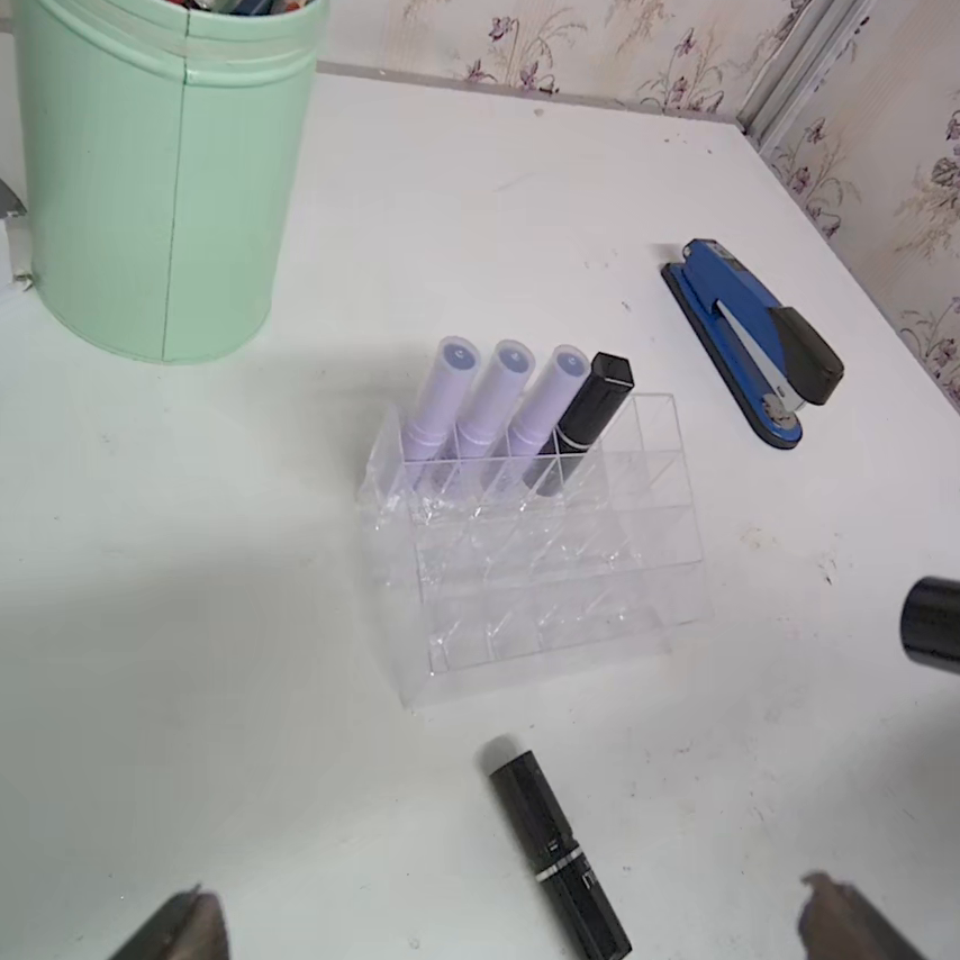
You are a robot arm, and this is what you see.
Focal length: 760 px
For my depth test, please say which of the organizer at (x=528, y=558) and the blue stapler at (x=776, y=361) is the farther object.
My answer is the blue stapler.
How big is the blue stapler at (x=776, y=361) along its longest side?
Looks like 134mm.
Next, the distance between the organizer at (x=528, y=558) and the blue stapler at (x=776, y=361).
236mm or so.
